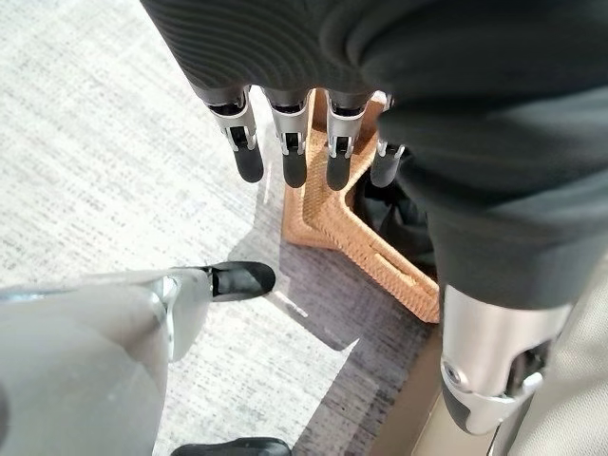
Would you say the spot at pixel (122, 308) or the spot at pixel (432, 276) is farther from the camera? The spot at pixel (432, 276).
How far away does the spot at pixel (342, 410) sit from the point where this was shot in cm? 55.3cm.
Is the distance from the camera to the spot at pixel (99, 93) greater than the distance to the spot at pixel (338, 145)? Yes.
